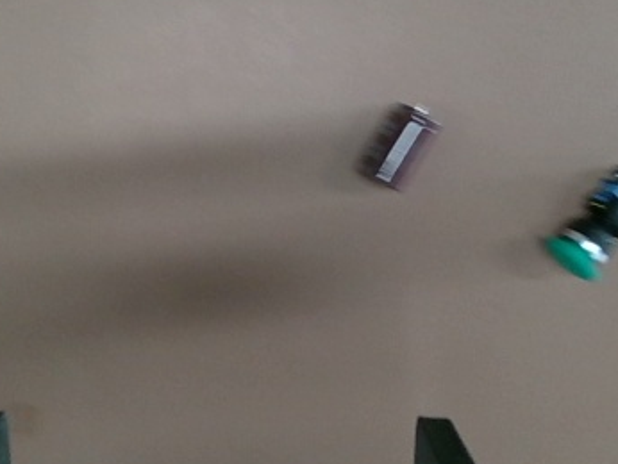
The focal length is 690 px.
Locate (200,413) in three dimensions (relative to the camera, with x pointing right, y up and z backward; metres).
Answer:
(-0.076, -0.125, -0.486)

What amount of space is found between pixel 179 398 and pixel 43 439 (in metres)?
0.098

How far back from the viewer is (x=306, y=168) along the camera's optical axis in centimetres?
46.0

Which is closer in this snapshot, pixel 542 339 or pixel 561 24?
pixel 561 24

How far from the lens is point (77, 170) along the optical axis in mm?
442

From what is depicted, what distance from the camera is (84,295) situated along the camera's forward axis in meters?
0.460

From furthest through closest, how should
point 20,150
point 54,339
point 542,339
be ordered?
1. point 542,339
2. point 54,339
3. point 20,150

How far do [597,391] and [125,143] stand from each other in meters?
0.377

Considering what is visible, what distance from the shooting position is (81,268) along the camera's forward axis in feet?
1.495

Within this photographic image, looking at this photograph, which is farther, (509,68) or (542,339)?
(542,339)

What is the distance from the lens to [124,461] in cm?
48.7

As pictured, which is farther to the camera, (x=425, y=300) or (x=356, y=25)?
(x=425, y=300)

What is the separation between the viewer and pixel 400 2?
1.459ft

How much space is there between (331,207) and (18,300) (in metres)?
0.219

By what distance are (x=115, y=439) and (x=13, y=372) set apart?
84 millimetres

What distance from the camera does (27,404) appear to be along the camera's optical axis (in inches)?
18.52

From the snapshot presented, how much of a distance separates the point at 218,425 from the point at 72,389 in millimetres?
104

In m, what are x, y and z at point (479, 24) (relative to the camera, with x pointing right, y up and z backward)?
(0.112, 0.137, -0.454)

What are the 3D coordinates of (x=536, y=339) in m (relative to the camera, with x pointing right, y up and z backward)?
(0.160, -0.075, -0.505)

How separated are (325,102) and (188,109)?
0.296 feet

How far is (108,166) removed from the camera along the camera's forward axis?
444 mm

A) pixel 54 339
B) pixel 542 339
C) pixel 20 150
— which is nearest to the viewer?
pixel 20 150

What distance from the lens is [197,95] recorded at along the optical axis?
44.1cm
